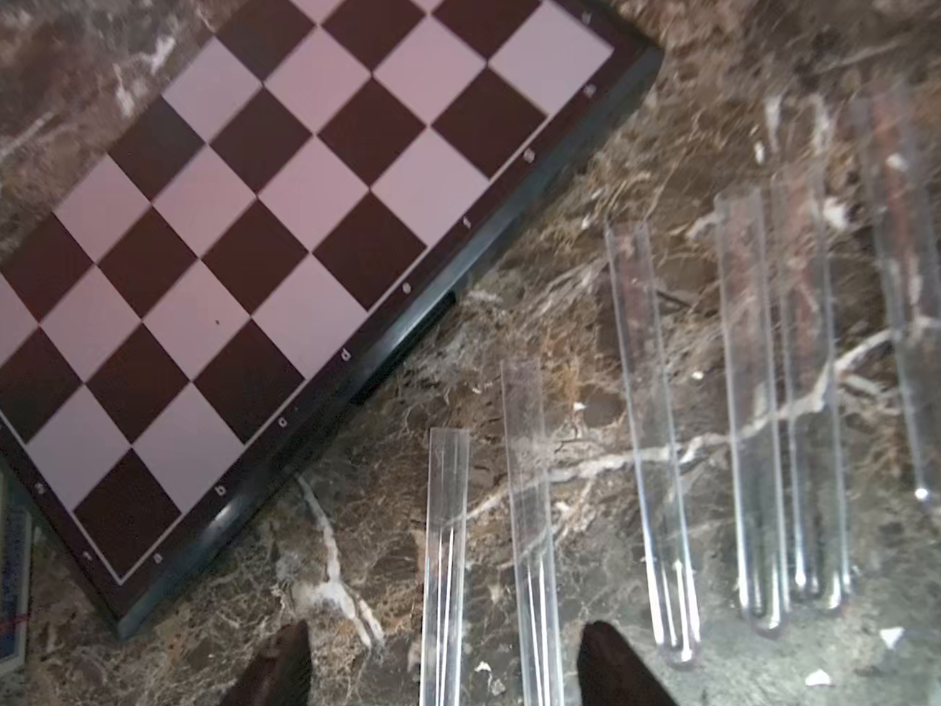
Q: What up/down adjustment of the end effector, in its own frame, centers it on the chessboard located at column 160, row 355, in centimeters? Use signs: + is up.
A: +1.0
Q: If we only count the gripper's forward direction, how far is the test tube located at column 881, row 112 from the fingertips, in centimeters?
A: 15.1
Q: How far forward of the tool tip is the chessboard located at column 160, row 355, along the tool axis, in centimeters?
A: 10.4
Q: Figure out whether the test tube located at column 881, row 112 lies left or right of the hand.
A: right
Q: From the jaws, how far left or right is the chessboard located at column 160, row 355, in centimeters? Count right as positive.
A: -10.5
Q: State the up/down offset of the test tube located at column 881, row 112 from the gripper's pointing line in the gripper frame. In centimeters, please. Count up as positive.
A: +8.7
